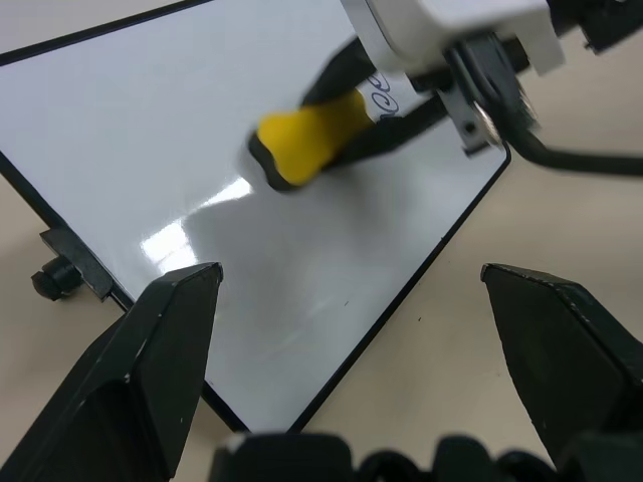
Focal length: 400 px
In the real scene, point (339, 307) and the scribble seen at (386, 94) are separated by 15 cm, point to point.
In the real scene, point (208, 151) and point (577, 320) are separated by 16 cm, point to point.
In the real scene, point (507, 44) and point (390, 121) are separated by 6 cm, point to point.
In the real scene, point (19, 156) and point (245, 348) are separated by 11 cm, point to point.
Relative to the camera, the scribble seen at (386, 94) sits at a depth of 26 cm.
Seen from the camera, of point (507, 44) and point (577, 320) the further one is point (507, 44).
